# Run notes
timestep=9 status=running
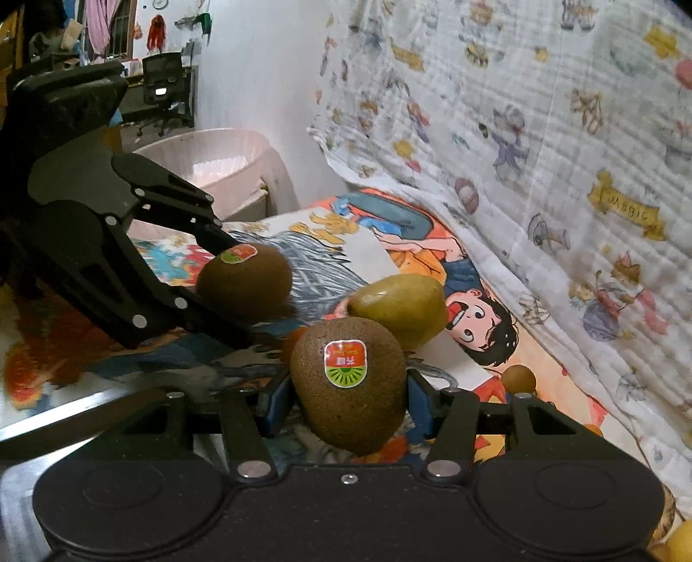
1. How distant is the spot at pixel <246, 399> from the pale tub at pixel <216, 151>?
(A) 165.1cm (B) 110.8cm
B
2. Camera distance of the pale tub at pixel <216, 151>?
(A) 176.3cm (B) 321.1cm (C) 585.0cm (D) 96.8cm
D
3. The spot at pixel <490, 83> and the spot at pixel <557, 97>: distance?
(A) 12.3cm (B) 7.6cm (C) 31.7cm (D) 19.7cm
B
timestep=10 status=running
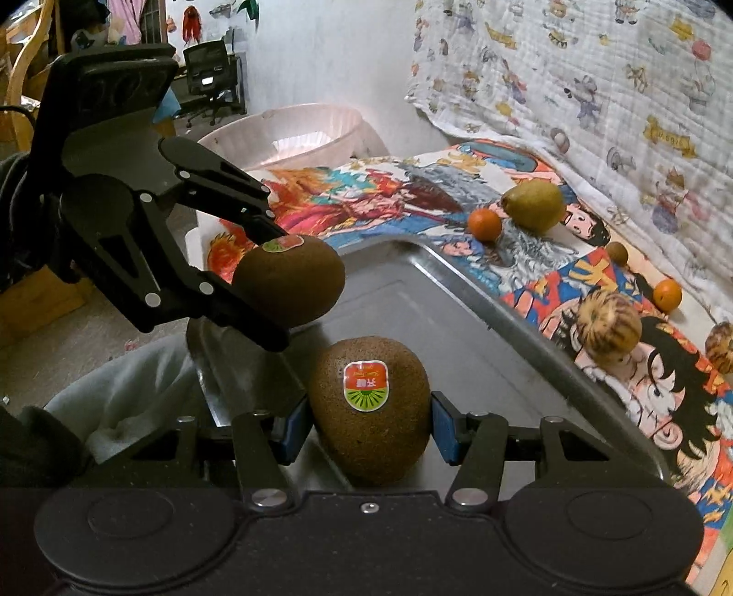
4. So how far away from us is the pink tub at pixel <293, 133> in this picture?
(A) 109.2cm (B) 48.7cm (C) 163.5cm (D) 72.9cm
A
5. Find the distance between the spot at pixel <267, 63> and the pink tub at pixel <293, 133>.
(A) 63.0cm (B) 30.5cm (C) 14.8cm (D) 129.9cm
D
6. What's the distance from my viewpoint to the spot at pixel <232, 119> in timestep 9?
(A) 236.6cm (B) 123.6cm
B
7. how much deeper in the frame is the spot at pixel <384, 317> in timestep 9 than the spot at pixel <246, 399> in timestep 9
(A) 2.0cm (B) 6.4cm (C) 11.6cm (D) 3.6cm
C
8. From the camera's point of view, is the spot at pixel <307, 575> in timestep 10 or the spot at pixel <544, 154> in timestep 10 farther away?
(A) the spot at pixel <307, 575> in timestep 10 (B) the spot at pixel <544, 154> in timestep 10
B
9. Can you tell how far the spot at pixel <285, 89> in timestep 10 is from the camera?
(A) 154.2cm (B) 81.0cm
A
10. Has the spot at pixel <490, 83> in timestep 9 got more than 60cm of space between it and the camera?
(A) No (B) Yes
A
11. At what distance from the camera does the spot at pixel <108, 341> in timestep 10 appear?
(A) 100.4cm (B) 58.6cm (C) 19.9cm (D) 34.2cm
A
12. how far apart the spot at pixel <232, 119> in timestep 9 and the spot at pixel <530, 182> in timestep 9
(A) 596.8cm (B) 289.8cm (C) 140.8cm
C
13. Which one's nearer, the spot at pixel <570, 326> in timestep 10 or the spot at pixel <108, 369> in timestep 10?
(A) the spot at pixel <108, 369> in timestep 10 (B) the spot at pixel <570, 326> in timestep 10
B
